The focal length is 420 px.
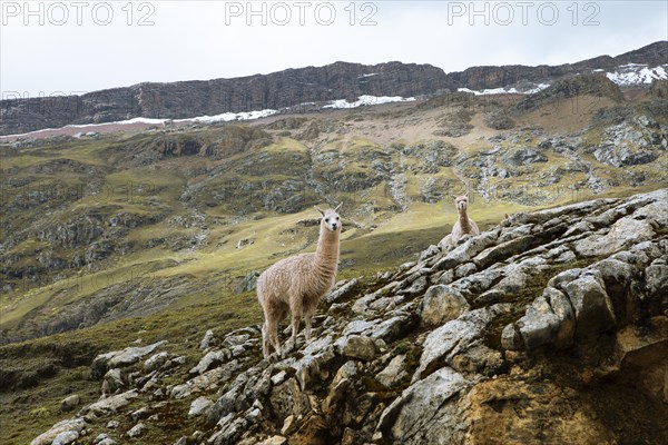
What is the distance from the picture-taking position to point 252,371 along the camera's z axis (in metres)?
15.2

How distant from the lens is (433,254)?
25406mm

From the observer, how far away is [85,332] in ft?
178

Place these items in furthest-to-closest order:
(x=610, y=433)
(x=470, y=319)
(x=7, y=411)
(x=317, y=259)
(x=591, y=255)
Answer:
(x=7, y=411) > (x=317, y=259) > (x=591, y=255) > (x=470, y=319) > (x=610, y=433)

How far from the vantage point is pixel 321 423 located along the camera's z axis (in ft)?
34.7

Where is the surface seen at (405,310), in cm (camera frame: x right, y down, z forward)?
(240, 295, 1412)

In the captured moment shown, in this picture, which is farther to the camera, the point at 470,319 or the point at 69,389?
the point at 69,389

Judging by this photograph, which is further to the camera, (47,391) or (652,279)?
(47,391)

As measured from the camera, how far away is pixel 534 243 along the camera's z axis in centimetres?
1645

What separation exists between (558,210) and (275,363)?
14294 mm

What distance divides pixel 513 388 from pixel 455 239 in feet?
61.4

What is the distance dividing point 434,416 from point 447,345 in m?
1.90

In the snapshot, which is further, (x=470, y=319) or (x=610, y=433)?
(x=470, y=319)

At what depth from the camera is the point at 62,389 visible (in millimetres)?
29547

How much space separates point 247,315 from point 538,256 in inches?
1096

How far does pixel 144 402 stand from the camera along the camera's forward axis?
18.7 metres

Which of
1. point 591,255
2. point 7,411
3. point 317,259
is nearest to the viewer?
point 591,255

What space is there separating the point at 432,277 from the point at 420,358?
6.72m

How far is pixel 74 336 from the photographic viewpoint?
52.4 metres

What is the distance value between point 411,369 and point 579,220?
1056cm

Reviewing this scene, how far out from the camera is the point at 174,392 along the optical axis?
18484 millimetres

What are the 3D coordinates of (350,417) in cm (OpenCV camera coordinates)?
(40, 482, 1045)

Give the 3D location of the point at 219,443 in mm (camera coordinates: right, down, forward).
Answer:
(-3152, 6105, 11695)
